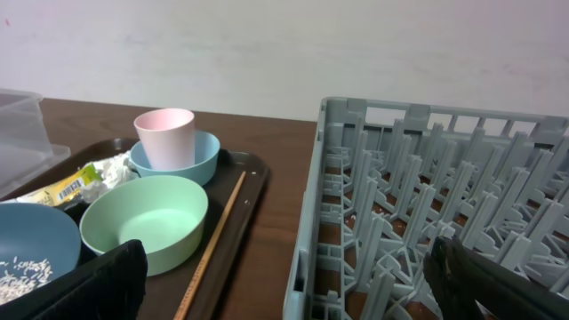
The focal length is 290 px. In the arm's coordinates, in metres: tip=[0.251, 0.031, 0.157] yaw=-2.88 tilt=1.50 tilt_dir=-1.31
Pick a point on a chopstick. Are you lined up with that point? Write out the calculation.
Chopstick: at (213, 240)
Spot straight below the gripper: below the picture
Error right in the picture ≈ -0.073 m
Error up in the picture ≈ 0.163 m
Picture right, in the arm's axes = (cos(yaw), sin(yaw)) = (cos(-2.88), sin(-2.88)) = (-0.966, -0.259)
Picture up, in the arm's axes = (-sin(yaw), cos(yaw)) = (0.259, -0.966)
Move = error right * picture right + error up * picture up = -0.073 * (-0.966, -0.259) + 0.163 * (0.259, -0.966) = (0.113, -0.139) m
New position = tip + move = (0.251, 0.031) + (0.113, -0.139) = (0.364, -0.108) m
Distance to move = sqrt(0.113^2 + (-0.139)^2) = 0.179 m
Lined up (within 0.02 m)? 0.179 >= 0.02, so no
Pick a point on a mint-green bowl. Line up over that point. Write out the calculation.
Mint-green bowl: at (147, 219)
Spot straight below the gripper: below the picture
Error right in the picture ≈ -0.156 m
Error up in the picture ≈ 0.190 m
Picture right, in the arm's axes = (cos(yaw), sin(yaw)) = (cos(-2.88), sin(-2.88)) = (-0.966, -0.259)
Picture up, in the arm's axes = (-sin(yaw), cos(yaw)) = (0.259, -0.966)
Move = error right * picture right + error up * picture up = -0.156 * (-0.966, -0.259) + 0.190 * (0.259, -0.966) = (0.200, -0.143) m
New position = tip + move = (0.251, 0.031) + (0.200, -0.143) = (0.451, -0.112) m
Distance to move = sqrt(0.200^2 + (-0.143)^2) = 0.246 m
Lined up to begin with (within 0.02 m)? 0.246 >= 0.02, so no
